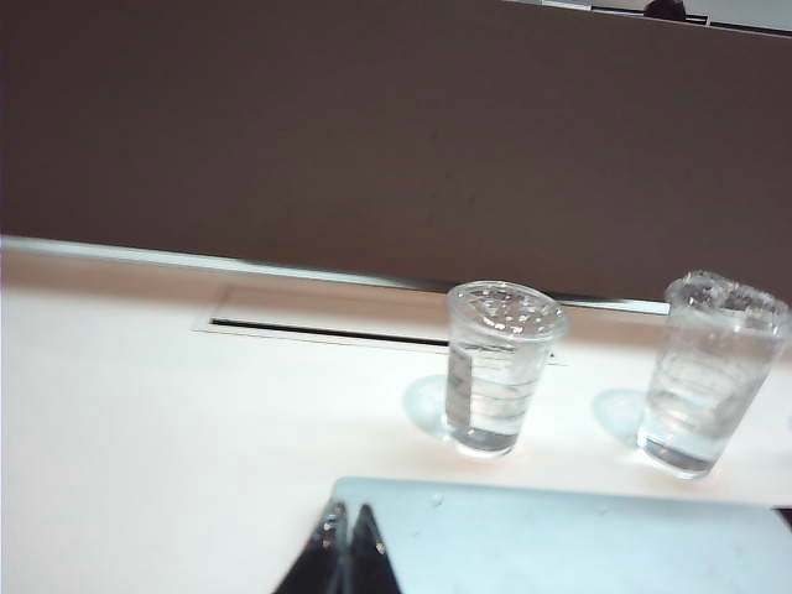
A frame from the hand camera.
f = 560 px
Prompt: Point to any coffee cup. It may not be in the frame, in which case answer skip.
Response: (501, 366)

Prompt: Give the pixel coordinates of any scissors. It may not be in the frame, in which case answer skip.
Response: skip

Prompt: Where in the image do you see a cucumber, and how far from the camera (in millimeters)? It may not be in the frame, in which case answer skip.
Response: skip

